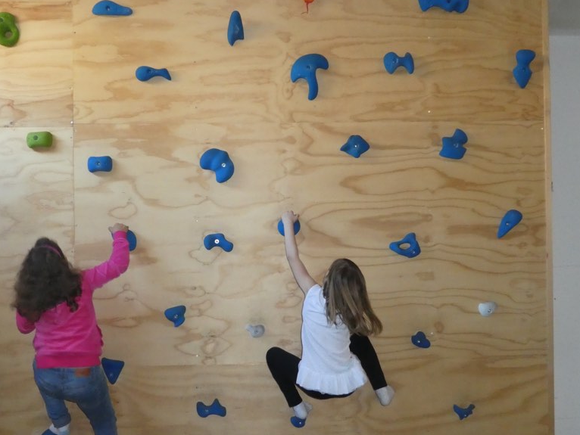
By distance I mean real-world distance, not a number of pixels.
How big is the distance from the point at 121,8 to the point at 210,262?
1.20 metres

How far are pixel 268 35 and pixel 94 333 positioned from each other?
1506 millimetres

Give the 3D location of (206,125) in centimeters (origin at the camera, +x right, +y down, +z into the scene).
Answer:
(-38, -42, 236)

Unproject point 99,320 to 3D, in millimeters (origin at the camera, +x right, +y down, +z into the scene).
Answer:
(-848, 458, 2291)

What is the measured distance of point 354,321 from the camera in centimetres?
201

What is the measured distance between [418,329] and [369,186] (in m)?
0.70

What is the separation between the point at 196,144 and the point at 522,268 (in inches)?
63.8

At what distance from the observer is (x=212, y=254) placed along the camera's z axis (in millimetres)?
2350

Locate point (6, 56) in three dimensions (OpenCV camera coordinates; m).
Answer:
(-1.27, -0.72, 2.29)

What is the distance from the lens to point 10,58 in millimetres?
2292

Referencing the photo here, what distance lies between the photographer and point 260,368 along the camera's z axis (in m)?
2.37

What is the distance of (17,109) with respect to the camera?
228 cm

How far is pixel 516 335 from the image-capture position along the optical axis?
255cm

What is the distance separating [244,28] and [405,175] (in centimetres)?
100

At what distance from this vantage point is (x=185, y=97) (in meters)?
2.36

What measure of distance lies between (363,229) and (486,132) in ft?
2.44

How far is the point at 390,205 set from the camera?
8.08ft

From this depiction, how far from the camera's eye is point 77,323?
6.59ft
